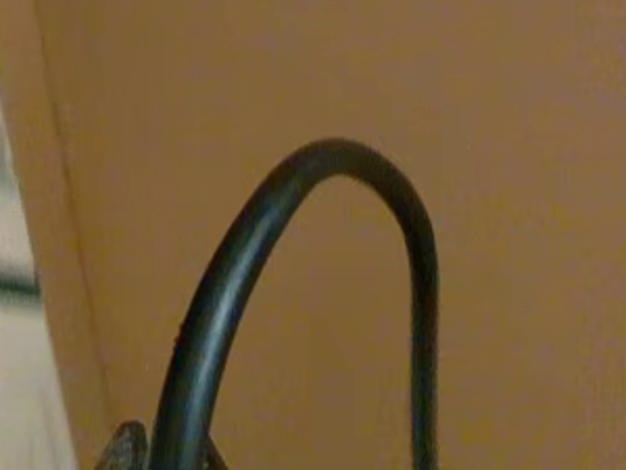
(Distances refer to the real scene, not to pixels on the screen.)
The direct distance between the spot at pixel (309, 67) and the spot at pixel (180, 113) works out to 7.8 centimeters.
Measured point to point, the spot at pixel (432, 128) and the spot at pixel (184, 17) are 13.1 centimeters apart.
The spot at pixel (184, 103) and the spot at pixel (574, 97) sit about 17.4 centimeters from each other.
